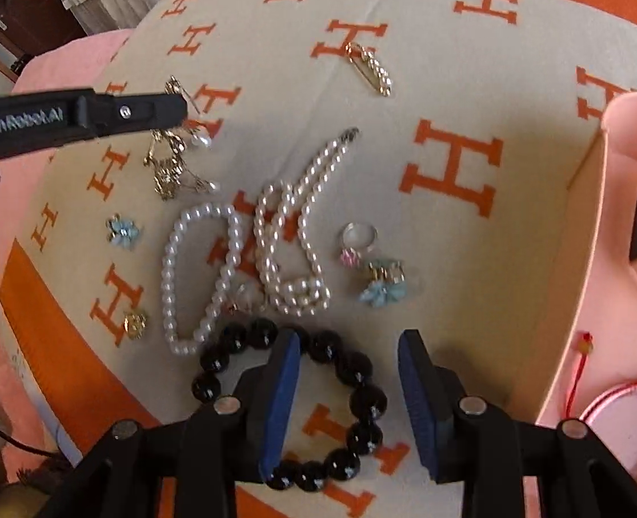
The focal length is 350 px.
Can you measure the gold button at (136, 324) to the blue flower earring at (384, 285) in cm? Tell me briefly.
Roughly 14.9 cm.
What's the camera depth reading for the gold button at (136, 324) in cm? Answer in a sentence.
Its depth is about 19.1 cm.
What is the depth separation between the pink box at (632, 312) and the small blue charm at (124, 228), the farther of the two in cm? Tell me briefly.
10.1 cm.
